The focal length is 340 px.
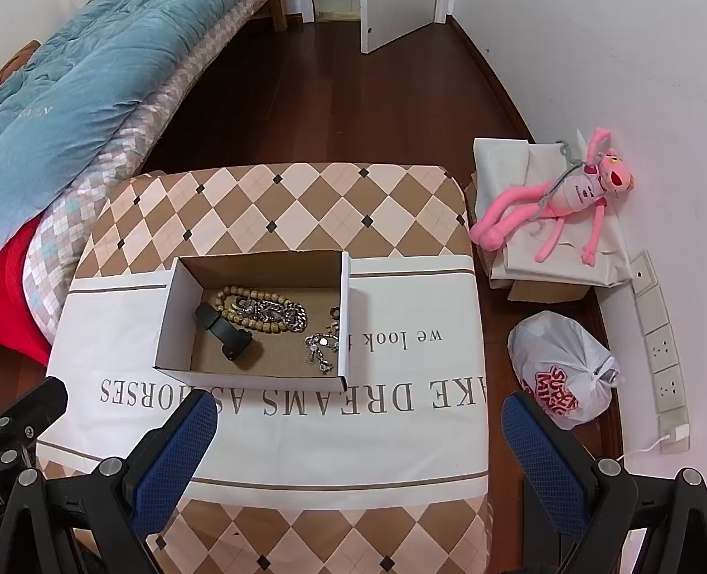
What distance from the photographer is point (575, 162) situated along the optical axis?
2.233 feet

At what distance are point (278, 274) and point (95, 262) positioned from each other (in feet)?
1.046

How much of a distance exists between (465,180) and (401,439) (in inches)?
38.26

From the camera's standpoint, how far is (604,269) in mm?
660

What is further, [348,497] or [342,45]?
[342,45]

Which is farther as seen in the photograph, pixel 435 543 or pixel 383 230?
pixel 383 230

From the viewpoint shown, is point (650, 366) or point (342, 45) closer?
point (650, 366)

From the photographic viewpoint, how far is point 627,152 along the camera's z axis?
0.565 m

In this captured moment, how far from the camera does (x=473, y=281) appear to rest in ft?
1.269

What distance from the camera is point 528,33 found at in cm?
87.9

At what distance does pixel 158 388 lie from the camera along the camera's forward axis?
13.10 inches

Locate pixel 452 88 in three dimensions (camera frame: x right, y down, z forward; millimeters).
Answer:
(446, -905, 1335)

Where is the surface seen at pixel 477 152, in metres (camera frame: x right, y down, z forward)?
(0.335, -0.366, 0.843)

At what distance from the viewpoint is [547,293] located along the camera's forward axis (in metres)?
0.738

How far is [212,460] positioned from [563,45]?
4.146 ft

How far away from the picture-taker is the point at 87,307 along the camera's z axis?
1.247 feet

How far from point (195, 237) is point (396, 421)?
1.110 ft

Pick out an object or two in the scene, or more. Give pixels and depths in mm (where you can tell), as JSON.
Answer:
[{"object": "pink plush toy", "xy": [562, 200], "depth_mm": 691}, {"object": "cloth-covered table", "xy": [417, 306], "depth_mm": 372}, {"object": "open cardboard box", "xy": [172, 317], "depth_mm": 312}, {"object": "blue quilt", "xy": [55, 111]}, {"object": "black wristband", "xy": [225, 334], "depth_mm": 311}, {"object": "wooden bead string", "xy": [228, 301]}]
